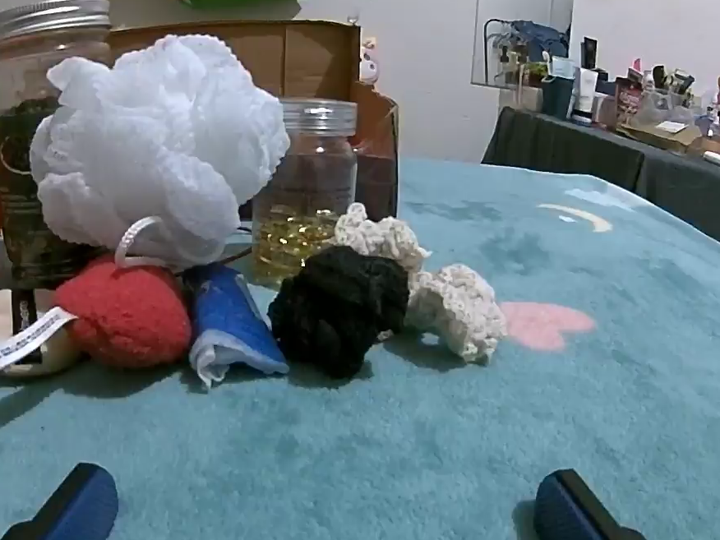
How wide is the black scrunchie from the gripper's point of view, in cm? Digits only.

3.0

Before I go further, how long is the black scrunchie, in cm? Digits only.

4.4

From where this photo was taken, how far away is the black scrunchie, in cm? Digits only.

14.4

